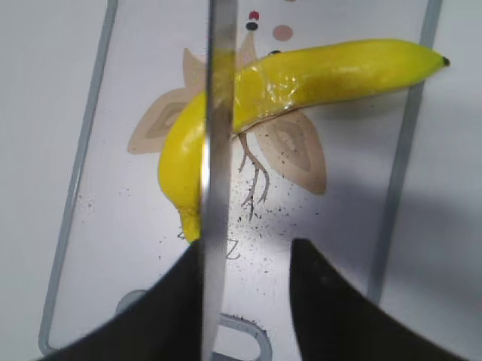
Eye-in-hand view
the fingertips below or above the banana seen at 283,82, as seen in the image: below
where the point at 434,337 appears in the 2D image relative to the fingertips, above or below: below
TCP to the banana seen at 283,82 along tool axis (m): 0.12
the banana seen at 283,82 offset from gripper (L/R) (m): right: 0.02
